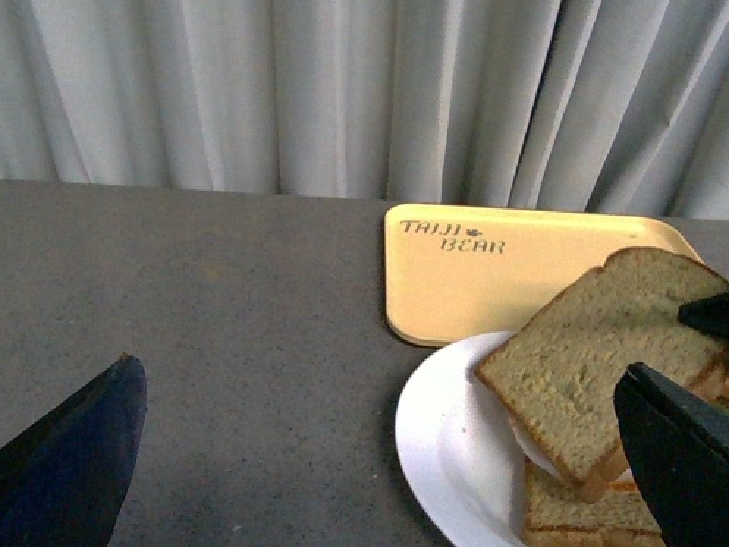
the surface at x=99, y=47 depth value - 0.606m
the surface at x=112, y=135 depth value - 0.665m
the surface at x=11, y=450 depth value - 0.073m
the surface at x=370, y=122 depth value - 0.657m
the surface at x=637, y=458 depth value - 0.098m
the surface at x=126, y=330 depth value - 0.477m
